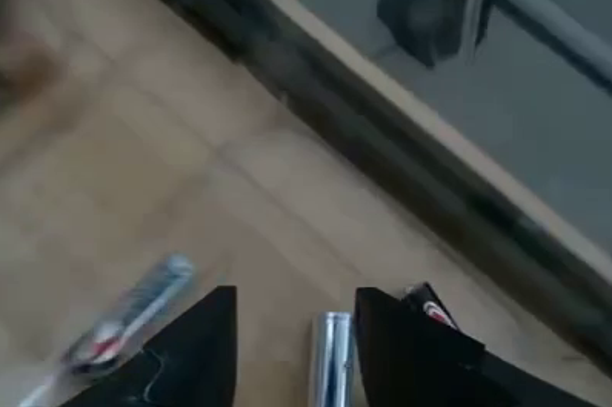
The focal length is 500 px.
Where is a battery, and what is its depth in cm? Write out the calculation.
Location: (331, 363)
Endpoints: (310, 387), (351, 390)
Span in pixels = sqrt((351 - 310)^2 + (390 - 387)^2) = 41 px
True span ≈ 1.4 cm
Depth = focal length * true span / span in pixels = 500 * 1.4 / 41 = 17.1 cm
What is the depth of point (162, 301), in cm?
17.7
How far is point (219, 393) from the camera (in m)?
0.081
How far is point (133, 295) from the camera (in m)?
0.176
